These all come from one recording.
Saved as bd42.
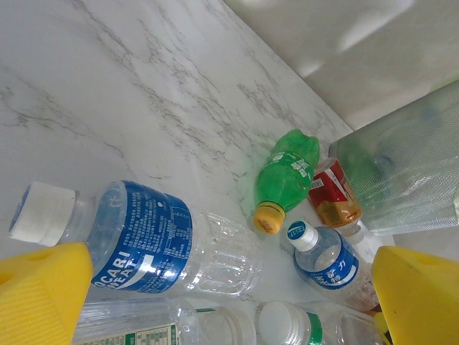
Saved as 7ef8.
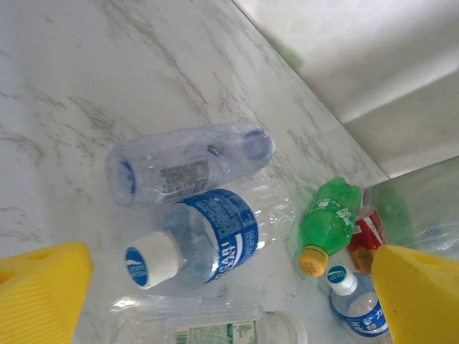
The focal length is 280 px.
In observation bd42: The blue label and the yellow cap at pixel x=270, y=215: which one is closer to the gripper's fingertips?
blue label
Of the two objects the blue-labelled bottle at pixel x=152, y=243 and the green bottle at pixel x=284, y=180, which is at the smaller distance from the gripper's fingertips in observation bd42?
blue-labelled bottle
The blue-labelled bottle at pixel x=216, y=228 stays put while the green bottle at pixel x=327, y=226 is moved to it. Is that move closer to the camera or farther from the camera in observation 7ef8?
closer
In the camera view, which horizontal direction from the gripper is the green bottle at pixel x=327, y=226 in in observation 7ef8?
right
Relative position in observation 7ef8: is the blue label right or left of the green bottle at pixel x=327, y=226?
left
